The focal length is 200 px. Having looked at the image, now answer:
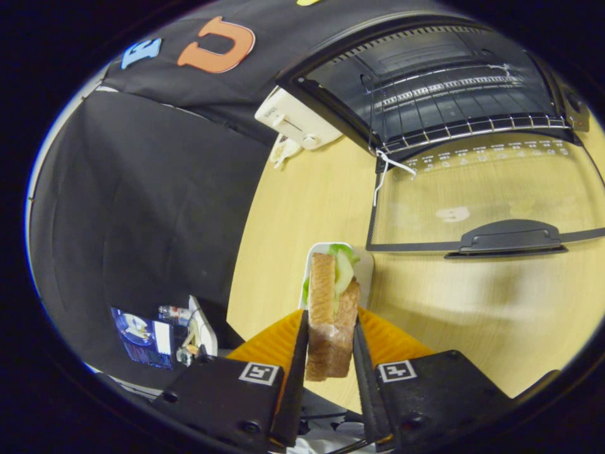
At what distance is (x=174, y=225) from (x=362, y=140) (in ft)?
2.495

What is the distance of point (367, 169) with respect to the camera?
0.269 m

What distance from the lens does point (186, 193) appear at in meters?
0.696

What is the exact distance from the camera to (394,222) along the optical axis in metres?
0.210

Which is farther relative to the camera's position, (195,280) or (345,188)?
(195,280)

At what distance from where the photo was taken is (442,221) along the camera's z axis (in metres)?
0.167

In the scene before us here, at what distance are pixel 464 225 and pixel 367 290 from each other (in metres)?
0.129

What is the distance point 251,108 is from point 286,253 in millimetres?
631

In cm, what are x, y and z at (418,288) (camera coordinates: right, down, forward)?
(11.1, 6.9, 16.4)

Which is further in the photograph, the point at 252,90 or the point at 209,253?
the point at 209,253

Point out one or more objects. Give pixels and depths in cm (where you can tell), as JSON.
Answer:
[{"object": "small white box", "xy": [295, 118], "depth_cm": 27.6}, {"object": "light wooden tabletop", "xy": [487, 315], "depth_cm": 10.1}, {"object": "black handle", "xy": [509, 239]}, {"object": "small white plate", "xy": [365, 268], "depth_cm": 20.1}, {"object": "black toaster oven", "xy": [437, 82]}, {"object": "silver wire rack", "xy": [455, 119]}]

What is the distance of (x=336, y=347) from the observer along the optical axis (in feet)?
0.329

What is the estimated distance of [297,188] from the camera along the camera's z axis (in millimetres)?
383

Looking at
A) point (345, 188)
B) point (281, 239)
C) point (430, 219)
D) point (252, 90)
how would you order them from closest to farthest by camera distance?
point (430, 219), point (345, 188), point (281, 239), point (252, 90)

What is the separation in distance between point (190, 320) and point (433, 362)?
0.980m

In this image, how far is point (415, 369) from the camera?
0.050 m

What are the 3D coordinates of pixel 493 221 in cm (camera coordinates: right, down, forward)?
(17.5, -0.8, 12.4)

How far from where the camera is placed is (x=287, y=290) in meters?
0.302
